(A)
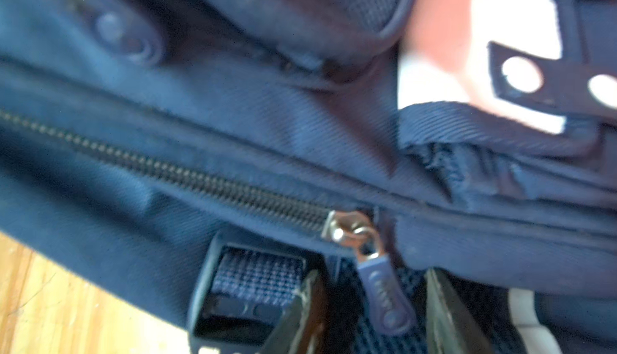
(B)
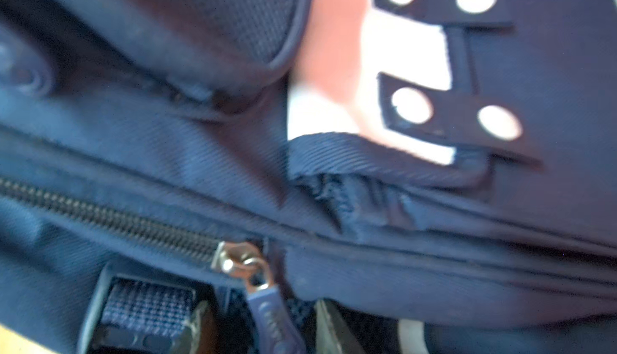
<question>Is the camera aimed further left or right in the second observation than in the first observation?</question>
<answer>Right</answer>
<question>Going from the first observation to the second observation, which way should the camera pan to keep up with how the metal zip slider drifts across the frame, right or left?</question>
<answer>Left</answer>
